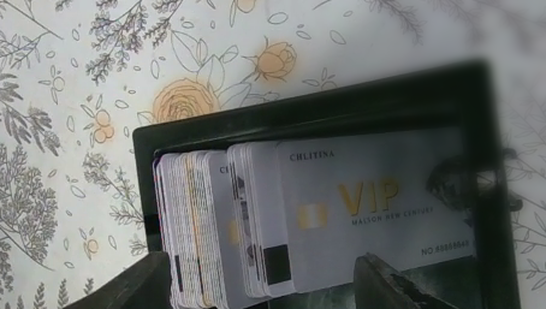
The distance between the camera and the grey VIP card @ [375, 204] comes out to 0.20 meters.
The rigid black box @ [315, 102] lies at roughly 0.16 meters from the camera.
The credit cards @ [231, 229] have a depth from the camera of 0.17 meters.
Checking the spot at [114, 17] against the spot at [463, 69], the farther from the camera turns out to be the spot at [114, 17].
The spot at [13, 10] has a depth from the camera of 0.31 meters.
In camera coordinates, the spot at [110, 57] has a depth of 0.29 meters.
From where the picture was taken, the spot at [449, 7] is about 0.22 meters away.
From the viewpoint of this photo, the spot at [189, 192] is 0.18 meters away.
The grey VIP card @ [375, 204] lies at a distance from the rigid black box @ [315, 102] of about 0.05 meters.
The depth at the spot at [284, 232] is 0.18 meters.
